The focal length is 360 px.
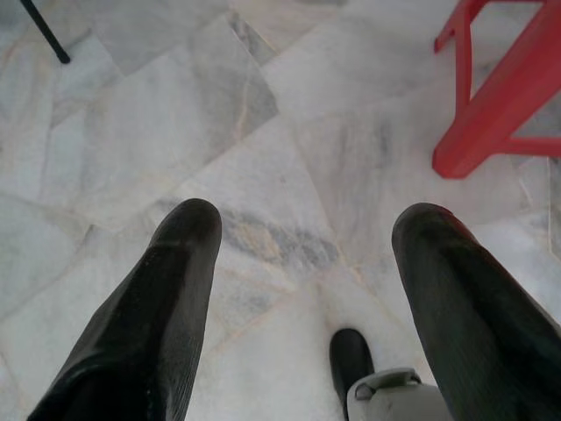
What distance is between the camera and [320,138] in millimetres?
735

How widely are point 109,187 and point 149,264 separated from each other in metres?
0.773

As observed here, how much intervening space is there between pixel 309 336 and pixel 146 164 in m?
0.487

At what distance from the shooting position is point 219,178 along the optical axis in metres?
0.732

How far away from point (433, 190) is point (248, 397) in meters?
0.501

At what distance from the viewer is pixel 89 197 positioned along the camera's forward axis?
0.759 m

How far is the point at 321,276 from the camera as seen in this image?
64.9cm

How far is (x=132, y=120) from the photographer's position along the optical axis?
2.653 ft

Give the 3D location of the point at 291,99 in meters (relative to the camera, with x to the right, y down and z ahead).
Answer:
(0.025, -0.239, 0.773)

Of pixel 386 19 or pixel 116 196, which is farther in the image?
pixel 386 19

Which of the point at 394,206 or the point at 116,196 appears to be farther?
the point at 116,196

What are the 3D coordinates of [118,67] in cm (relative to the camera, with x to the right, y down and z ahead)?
(-38.9, -34.2, 85.8)

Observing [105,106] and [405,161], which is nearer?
[405,161]

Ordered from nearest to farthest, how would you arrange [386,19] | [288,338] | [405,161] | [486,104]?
[486,104] → [288,338] → [405,161] → [386,19]

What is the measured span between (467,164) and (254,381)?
53.3 centimetres

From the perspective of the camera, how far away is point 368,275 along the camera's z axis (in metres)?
0.640

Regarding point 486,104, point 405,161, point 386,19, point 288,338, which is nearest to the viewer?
point 486,104

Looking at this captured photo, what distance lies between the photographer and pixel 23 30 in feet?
3.038

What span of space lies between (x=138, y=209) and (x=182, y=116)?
228 millimetres

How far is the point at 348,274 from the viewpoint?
2.114 ft

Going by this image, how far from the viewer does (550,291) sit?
60.2cm

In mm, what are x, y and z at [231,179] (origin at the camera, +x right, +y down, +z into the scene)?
(-98, -62, 728)

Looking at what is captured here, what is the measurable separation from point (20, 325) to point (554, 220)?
3.365 feet
